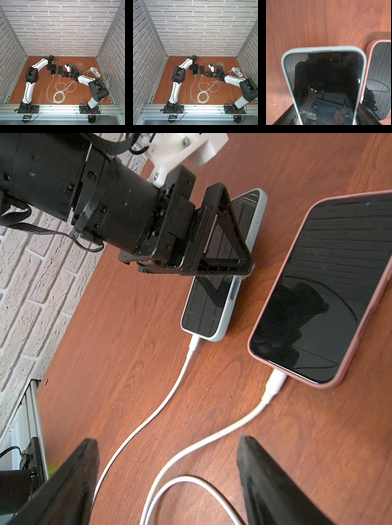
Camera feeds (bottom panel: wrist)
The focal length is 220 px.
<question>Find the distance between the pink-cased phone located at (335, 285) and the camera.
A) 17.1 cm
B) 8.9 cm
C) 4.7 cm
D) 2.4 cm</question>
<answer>A) 17.1 cm</answer>
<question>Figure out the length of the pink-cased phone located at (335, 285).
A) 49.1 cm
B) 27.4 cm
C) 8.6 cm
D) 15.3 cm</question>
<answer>D) 15.3 cm</answer>
